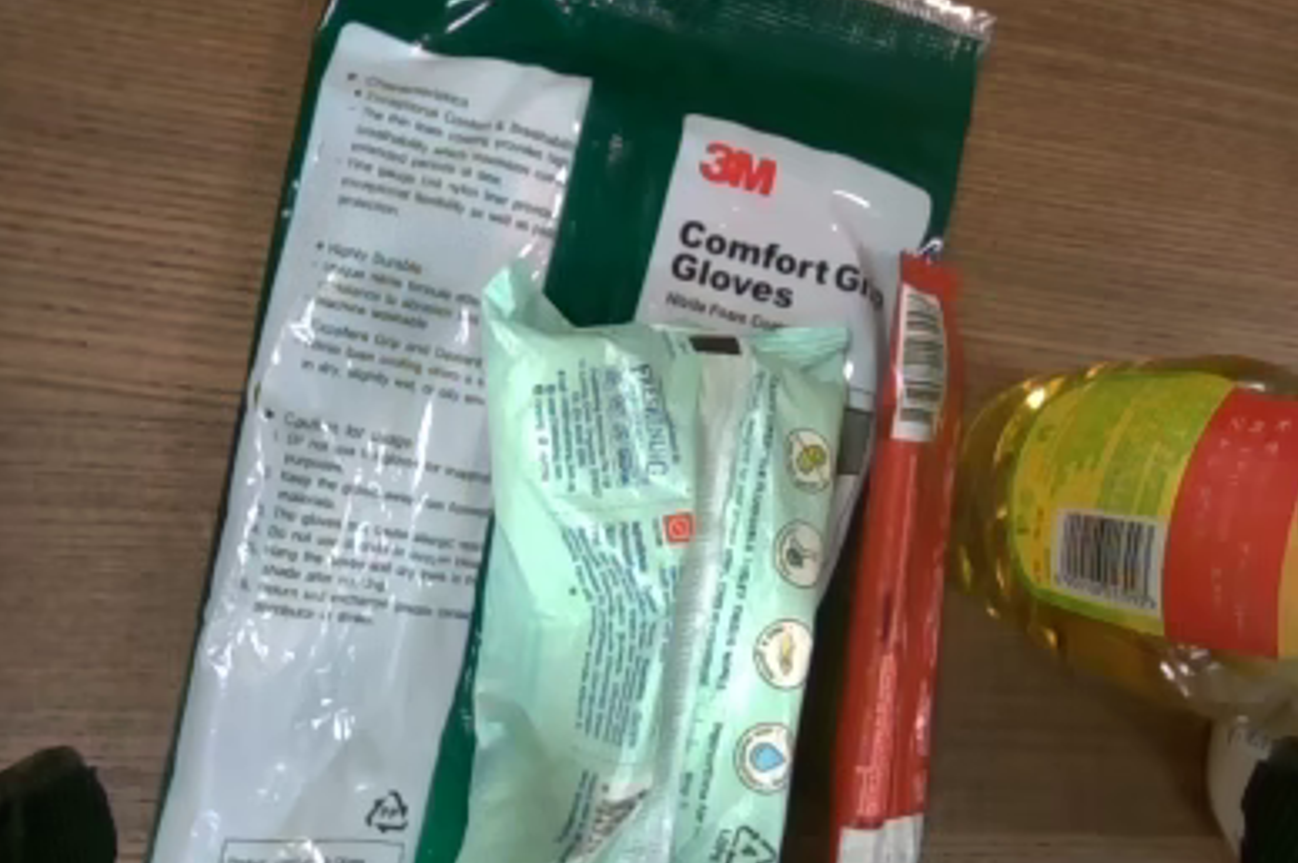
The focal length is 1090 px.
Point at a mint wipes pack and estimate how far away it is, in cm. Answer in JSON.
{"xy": [664, 426], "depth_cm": 19.5}
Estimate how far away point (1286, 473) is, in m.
0.17
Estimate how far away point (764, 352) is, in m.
0.21
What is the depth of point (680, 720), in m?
0.20
